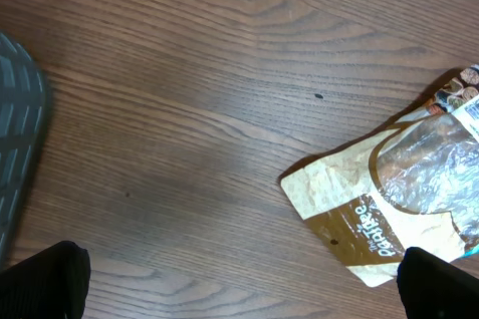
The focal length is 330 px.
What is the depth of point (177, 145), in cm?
30.7
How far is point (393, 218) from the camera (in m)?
0.279
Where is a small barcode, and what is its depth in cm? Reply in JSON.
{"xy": [477, 109], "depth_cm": 28.5}
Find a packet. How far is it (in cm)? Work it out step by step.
Pixel: (419, 189)
Opposite edges: (387, 129), (463, 255)
Size in the image = sqrt((463 - 387)**2 + (255 - 129)**2) = 147 px
True size ~ 12.9 cm
Depth = focal length * true size / size in the image = 330 * 12.9 / 147 = 29.0 cm
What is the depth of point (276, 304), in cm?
32.9
